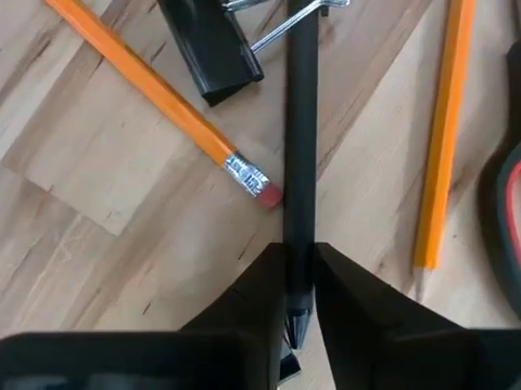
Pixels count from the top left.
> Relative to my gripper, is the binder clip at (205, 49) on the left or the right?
left
